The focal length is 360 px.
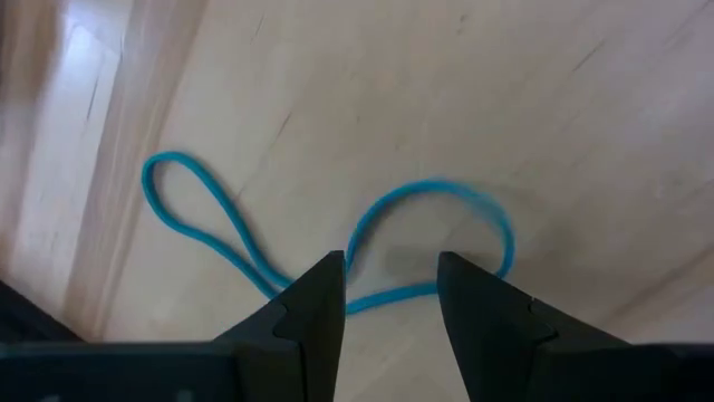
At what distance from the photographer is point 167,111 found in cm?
11.3

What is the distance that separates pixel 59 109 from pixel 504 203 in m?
0.150

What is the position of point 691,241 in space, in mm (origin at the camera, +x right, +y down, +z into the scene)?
(79, 9, 85)

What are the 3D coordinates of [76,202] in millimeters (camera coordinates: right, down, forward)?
(-113, -1, 142)

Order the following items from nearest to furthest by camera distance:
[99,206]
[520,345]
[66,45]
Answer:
[520,345] → [66,45] → [99,206]

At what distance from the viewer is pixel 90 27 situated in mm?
109

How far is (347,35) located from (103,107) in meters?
0.089

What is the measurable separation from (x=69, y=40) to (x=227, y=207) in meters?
0.071

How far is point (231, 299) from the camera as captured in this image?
138 mm

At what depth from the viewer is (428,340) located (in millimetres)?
119

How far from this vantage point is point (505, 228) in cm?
9.7

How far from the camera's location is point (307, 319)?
65 mm

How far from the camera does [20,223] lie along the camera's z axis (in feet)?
0.519

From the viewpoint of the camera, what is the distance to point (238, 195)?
118 millimetres

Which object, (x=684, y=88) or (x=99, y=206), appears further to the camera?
(x=99, y=206)

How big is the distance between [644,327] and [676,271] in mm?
18

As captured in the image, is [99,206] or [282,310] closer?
[282,310]

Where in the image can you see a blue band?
[357, 237]
